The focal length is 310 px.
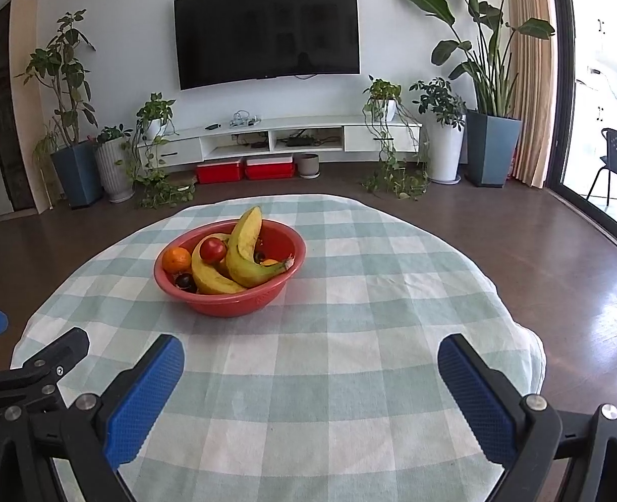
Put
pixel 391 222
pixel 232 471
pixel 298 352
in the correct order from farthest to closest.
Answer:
1. pixel 391 222
2. pixel 298 352
3. pixel 232 471

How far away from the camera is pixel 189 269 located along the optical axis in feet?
1.18

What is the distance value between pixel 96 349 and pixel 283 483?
0.27 metres

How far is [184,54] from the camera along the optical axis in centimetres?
180.2

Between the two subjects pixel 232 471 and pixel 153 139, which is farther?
pixel 153 139

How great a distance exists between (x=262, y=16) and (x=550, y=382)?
99.57 inches

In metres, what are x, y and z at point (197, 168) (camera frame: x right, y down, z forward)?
(-0.831, -0.612, 2.140)

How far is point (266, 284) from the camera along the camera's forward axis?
31.2cm

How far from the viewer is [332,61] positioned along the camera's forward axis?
1.88 metres

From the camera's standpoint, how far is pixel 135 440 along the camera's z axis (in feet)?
0.22

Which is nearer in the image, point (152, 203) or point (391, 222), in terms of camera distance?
point (391, 222)

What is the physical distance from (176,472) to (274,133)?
208.2 cm

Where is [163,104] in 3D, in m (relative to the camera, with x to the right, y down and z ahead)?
(-1.058, -1.065, 1.891)

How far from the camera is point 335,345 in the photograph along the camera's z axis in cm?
30.6

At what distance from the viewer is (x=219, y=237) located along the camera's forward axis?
40.8cm

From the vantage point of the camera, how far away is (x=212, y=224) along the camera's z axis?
0.44m

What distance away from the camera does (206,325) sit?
0.34m

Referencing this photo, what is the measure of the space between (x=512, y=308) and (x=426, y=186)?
45.92 inches

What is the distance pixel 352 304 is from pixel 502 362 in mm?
185

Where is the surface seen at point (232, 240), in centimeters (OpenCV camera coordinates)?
(-9.3, -1.3, 37.1)

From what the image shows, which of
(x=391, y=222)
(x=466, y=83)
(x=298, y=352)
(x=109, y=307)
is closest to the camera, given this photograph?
(x=298, y=352)

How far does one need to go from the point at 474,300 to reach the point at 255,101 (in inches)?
85.62

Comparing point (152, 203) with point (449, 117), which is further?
point (152, 203)
